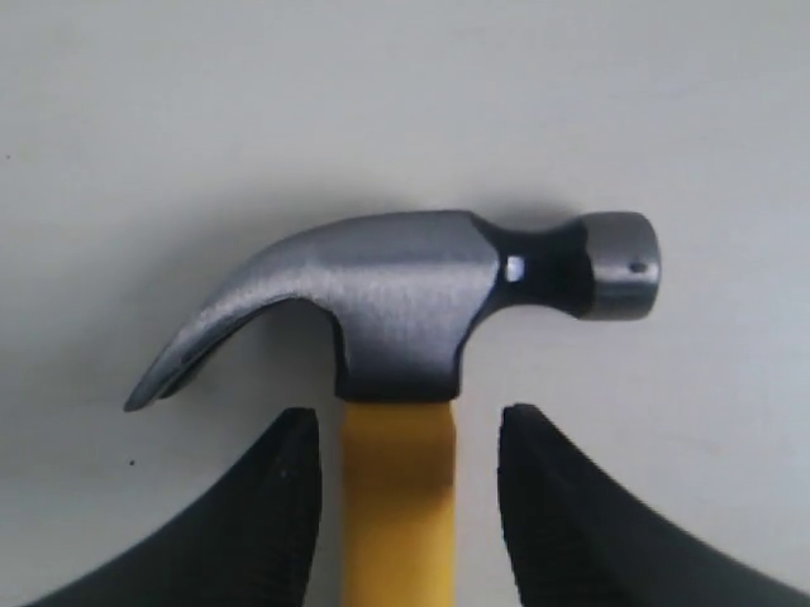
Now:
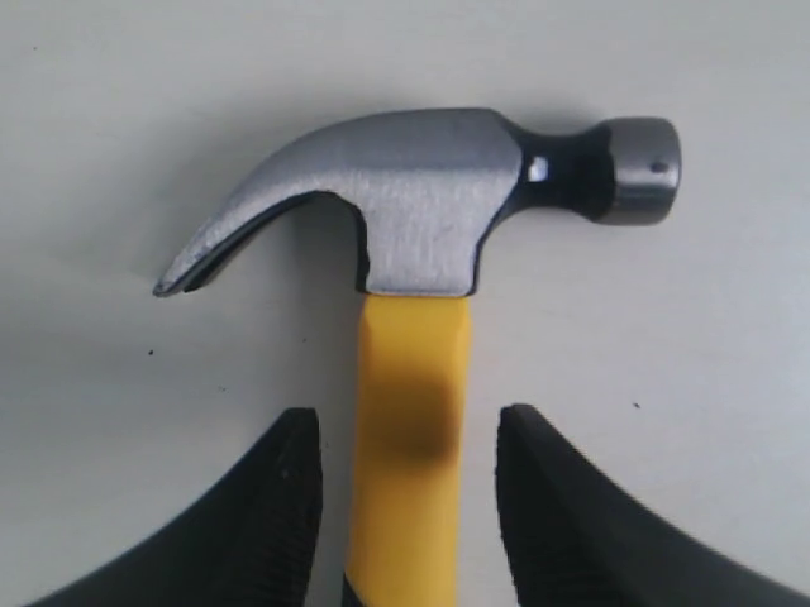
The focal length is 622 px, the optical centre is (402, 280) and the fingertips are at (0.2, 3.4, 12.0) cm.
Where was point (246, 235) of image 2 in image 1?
[218, 343]
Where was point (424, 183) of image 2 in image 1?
[400, 289]
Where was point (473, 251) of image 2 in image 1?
[454, 353]
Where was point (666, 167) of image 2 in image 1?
[645, 267]
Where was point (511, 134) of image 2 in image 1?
[487, 237]
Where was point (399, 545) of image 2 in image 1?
out of view
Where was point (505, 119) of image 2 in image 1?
[481, 220]
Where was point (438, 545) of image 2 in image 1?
out of view
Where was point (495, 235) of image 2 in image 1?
[476, 336]
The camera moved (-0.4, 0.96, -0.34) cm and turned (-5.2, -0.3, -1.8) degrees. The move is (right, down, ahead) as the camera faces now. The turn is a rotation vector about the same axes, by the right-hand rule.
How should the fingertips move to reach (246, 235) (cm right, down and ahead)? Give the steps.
In image 1: (218, 343)
Lens distortion: small
With the camera's turn undone = (218, 343) rotated by (5.2, 0.3, 1.8) degrees = (221, 281)
Shift in y = 281 - 235 = 46 px
Pixels from centre = 281 - 280 = 1 px
Depth = (focal length * move down - pixels from centre * move ahead) / shift = (622 * 0.96 - 1 * (-0.34)) / 46 = (597.12 - (-0.34)) / 46 = 597.46 / 46 = 13.0 cm
Right of the camera = (x - centre x) * depth / focal length = (246 - 402) * 13.0 / 622 = -3.3 cm
Down from the camera = (y - centre y) * depth / focal length = (235 - 280) * 13.0 / 622 = -0.9 cm
From the fingertips = (right, down, depth) - fingertips = (-3.3, -0.9, 13.0) - (0.2, 3.4, 12.0) = (-3.5, -4.3, 1.0) cm
If I closed now, would that point be between the fingertips? no
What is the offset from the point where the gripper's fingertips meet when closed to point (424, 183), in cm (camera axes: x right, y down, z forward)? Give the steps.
In image 1: (400, 289)
Lens distortion: small
With the camera's turn undone = (400, 289) rotated by (5.2, 0.3, 1.8) degrees = (404, 232)
Shift in y = 232 - 183 = 49 px
Pixels from centre = 232 - 280 = -48 px
Depth = (focal length * move down - pixels from centre * move ahead) / shift = (622 * 0.96 - (-48) * (-0.34)) / 49 = (597.12 - 16.32) / 49 = 580.8 / 49 = 11.9 cm
Right of the camera = (x - centre x) * depth / focal length = (424 - 402) * 11.9 / 622 = 0.4 cm
Down from the camera = (y - centre y) * depth / focal length = (183 - 280) * 11.9 / 622 = -1.9 cm
From the fingertips = (right, down, depth) - fingertips = (0.4, -1.9, 11.9) - (0.2, 3.4, 12.0) = (0.2, -5.3, -0.1) cm
If I closed now, would that point be between the fingertips? no
